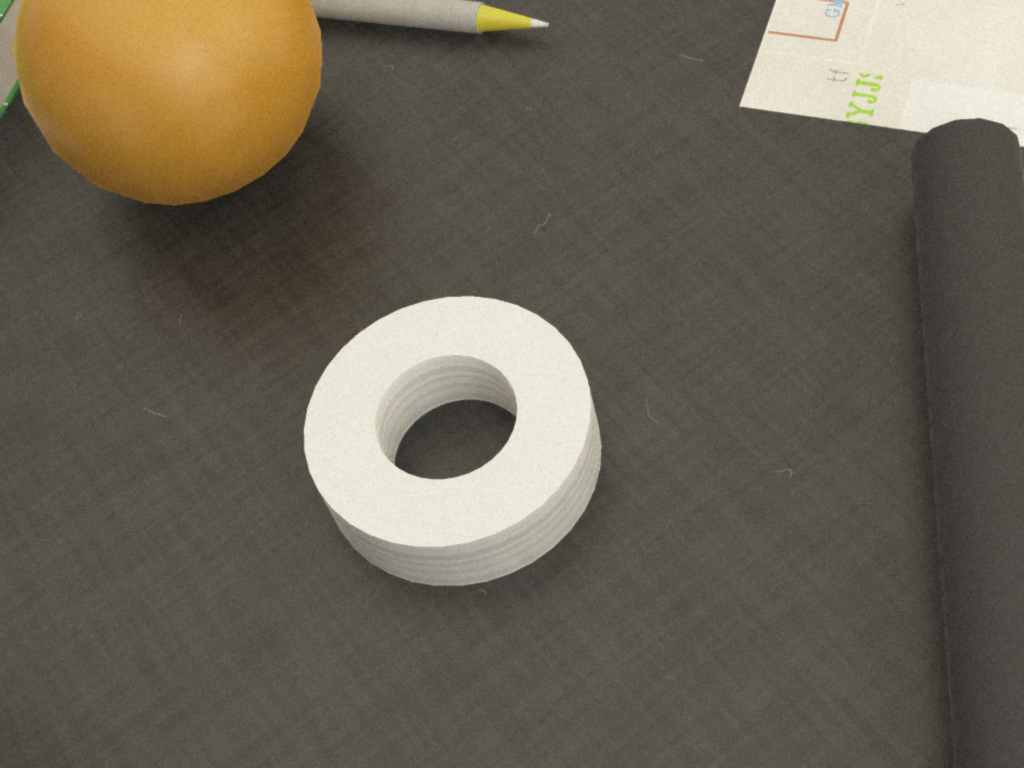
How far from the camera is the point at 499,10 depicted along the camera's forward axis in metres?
0.446

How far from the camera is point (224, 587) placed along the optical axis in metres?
0.372

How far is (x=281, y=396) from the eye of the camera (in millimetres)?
398

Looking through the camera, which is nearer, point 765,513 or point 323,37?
point 765,513

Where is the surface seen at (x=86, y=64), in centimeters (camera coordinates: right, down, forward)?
(-9.8, -7.4, 38.3)

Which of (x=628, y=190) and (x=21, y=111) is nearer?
(x=628, y=190)

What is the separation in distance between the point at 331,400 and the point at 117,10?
103mm

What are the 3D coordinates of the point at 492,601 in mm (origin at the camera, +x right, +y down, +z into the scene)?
(-4, 47, 359)

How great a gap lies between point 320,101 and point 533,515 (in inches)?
6.09

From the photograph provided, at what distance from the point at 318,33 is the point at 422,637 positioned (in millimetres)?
157

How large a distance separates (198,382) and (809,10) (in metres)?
0.186

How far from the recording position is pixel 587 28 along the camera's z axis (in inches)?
17.56

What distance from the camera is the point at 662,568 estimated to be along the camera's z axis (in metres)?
0.357

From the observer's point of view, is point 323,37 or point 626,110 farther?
point 323,37

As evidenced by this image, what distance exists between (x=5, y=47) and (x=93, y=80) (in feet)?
0.311

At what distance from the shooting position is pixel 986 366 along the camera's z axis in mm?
341

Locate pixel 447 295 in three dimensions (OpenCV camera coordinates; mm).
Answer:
(-16, -22, 406)

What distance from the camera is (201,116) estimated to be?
388 mm

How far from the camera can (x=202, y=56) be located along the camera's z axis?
15.09 inches

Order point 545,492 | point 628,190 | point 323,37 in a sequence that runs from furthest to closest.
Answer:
point 323,37 > point 628,190 > point 545,492

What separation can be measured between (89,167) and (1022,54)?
0.233 metres

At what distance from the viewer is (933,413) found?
0.347 metres

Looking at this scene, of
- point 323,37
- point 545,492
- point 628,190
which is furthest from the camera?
point 323,37
